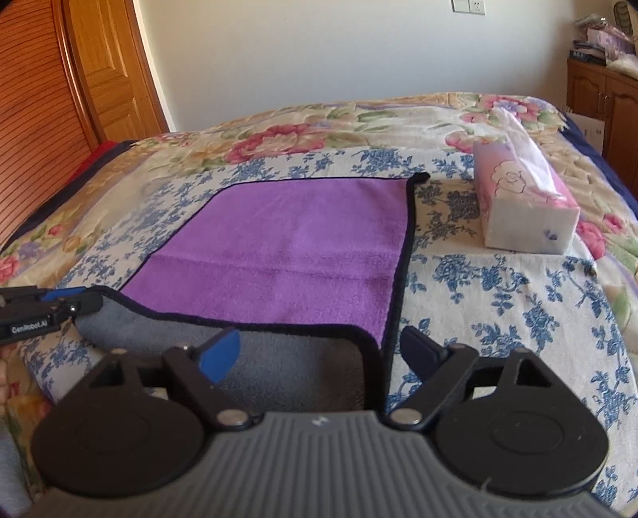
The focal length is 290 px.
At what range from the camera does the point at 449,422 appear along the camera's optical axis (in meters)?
0.05

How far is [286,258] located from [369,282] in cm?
7.9

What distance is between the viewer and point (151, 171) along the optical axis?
0.67 meters

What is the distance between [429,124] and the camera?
22.73 inches

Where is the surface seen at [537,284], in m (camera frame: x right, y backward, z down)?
(0.173, -0.189, 0.018)

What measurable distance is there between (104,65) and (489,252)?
1.95 metres

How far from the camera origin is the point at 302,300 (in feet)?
0.72

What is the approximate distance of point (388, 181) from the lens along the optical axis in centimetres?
34.9

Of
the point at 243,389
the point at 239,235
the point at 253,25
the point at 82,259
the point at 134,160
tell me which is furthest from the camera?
the point at 253,25

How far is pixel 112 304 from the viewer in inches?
8.57

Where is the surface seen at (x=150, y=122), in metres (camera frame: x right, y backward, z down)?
(-1.088, -1.503, -0.887)

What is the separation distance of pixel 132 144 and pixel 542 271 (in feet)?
3.79

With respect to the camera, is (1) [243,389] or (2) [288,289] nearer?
(1) [243,389]

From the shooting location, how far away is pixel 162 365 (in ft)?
0.26

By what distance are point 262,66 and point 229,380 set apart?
168.5 cm

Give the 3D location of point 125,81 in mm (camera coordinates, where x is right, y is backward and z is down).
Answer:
(-1172, -1236, -1081)

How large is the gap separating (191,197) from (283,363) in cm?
37.3

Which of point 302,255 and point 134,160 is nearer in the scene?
point 302,255

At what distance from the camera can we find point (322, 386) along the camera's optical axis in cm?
14.6

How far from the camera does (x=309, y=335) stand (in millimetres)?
179

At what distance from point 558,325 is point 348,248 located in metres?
0.19

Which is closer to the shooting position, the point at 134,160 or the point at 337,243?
the point at 337,243

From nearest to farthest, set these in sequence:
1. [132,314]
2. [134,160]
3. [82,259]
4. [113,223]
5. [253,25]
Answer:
[132,314]
[82,259]
[113,223]
[134,160]
[253,25]
